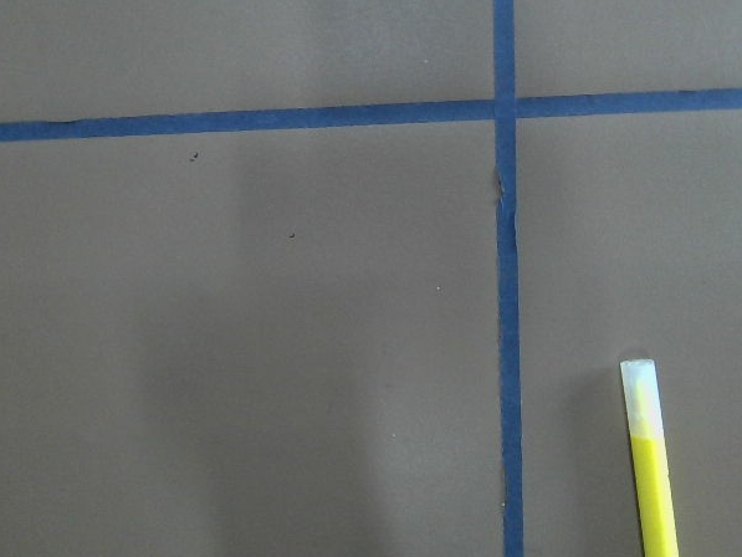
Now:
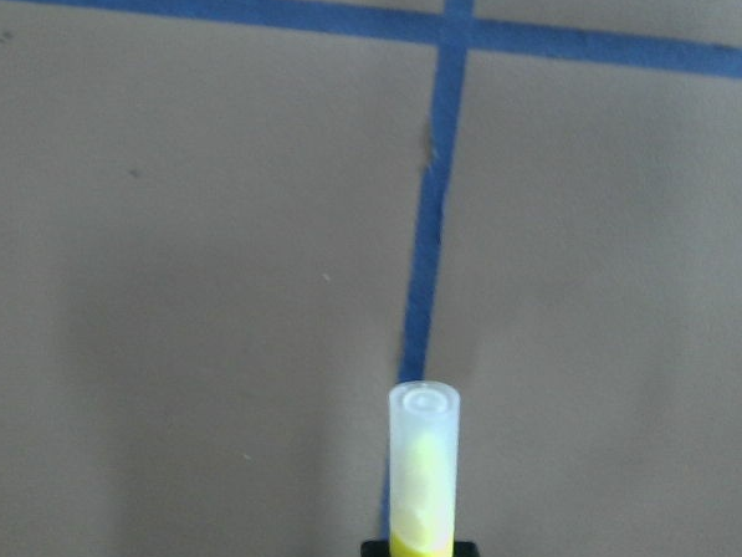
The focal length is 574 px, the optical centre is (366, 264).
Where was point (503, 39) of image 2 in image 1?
[538, 108]
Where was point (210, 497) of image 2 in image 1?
[372, 470]
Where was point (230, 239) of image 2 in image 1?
[367, 270]
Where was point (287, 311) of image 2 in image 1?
[414, 316]
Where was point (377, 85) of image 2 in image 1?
[457, 150]
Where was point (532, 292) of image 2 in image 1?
[588, 277]
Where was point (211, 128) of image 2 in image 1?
[346, 196]
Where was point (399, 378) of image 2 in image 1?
[501, 354]
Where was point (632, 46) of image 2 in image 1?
[625, 100]
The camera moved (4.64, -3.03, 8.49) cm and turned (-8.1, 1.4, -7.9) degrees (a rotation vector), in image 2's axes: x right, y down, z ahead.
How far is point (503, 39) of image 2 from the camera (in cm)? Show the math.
Match in image 1: (538, 108)
Lens distortion: small
With the camera's turn undone = (538, 108) rotated by (8.1, -1.4, 7.9) degrees = (557, 44)
Disparity in x = 557 - 503 = 54 px
Pixels from centre = 557 - 366 = 191 px
Depth = (focal length · move right - pixels from centre · move ahead) / disparity = (574 · 4.64 - 191 · 8.49) / 54 = (2663.36 - 1621.59) / 54 = 1041.77 / 54 = 19.3 cm
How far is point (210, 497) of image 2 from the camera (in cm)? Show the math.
Match in image 1: (372, 470)
Lens distortion: small
With the camera's turn undone = (372, 470) rotated by (8.1, -1.4, 7.9) degrees = (336, 381)
Disparity in x = 336 - 210 = 126 px
Pixels from centre = 336 - 366 = -30 px
Depth = (focal length · move right - pixels from centre · move ahead) / disparity = (574 · 4.64 - (-30) · 8.49) / 126 = (2663.36 - (-254.7)) / 126 = 2918.06 / 126 = 23.2 cm
